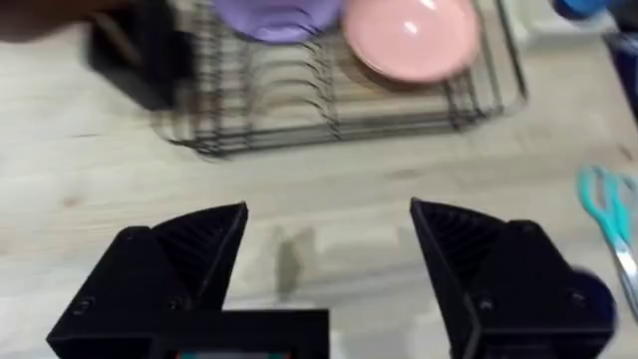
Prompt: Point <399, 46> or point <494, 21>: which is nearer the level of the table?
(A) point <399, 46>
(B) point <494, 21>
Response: (B)

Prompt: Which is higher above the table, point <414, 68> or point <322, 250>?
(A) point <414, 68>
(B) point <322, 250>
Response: (A)

